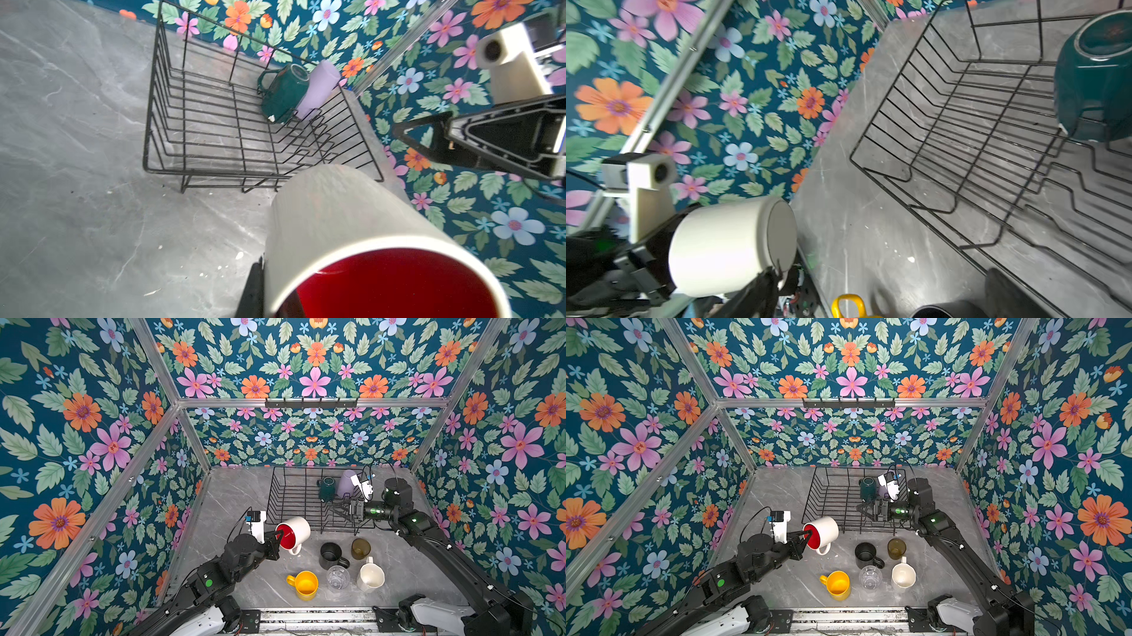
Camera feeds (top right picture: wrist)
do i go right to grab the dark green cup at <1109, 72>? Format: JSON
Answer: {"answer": true}
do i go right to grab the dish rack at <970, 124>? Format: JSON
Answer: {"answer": true}
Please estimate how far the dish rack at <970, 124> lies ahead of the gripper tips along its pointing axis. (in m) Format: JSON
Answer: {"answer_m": 0.311}
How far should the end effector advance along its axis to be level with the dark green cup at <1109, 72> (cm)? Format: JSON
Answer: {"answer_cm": 12.6}
